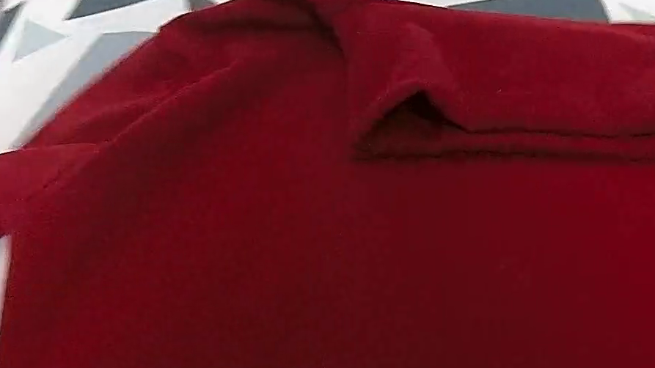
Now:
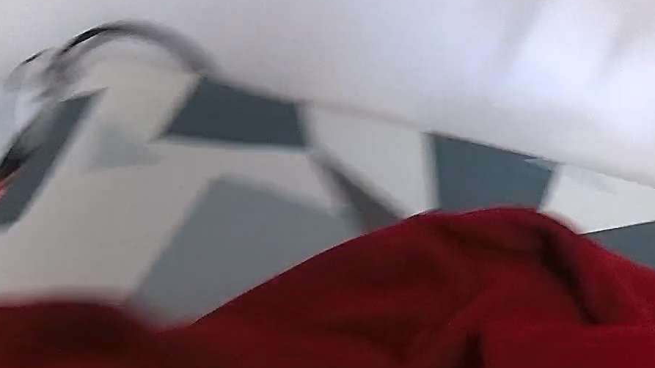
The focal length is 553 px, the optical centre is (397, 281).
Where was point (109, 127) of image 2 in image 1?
[30, 24]
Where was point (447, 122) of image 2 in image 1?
out of view
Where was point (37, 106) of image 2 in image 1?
out of view
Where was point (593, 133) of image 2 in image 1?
out of view
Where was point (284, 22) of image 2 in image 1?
out of view
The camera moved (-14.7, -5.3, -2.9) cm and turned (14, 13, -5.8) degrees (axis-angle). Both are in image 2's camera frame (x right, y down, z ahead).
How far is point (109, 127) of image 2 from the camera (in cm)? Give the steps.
Match in image 1: (30, 24)
Lens distortion: too large to triangulate
Depth by eye: about 33.1 cm
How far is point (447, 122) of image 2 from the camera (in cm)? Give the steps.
Match in image 1: out of view, so can't triangulate
Depth by eye: about 41.3 cm
